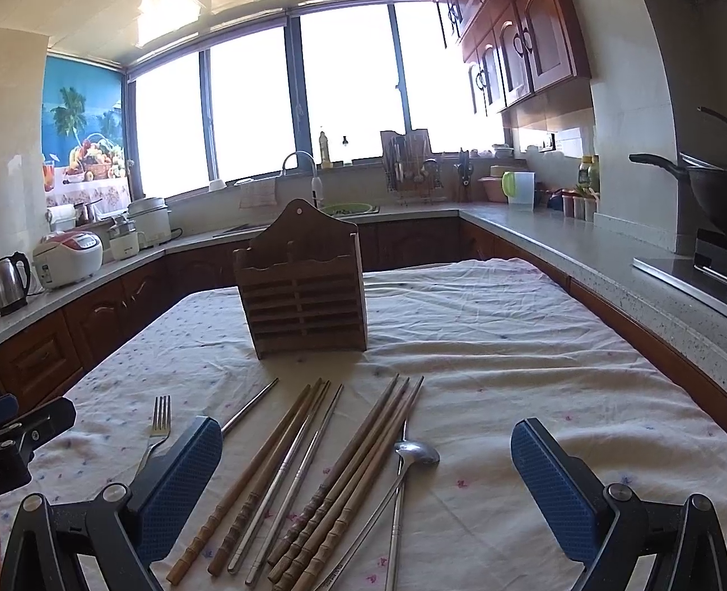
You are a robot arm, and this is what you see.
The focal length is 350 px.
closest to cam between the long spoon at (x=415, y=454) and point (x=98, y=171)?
The long spoon at (x=415, y=454)
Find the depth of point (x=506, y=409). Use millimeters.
269 millimeters
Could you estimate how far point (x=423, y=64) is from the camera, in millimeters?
1823 millimeters
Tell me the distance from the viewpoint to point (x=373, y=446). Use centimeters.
24.7 centimeters
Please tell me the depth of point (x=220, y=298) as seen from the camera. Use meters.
0.697 meters
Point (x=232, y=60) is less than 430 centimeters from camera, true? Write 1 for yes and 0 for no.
1
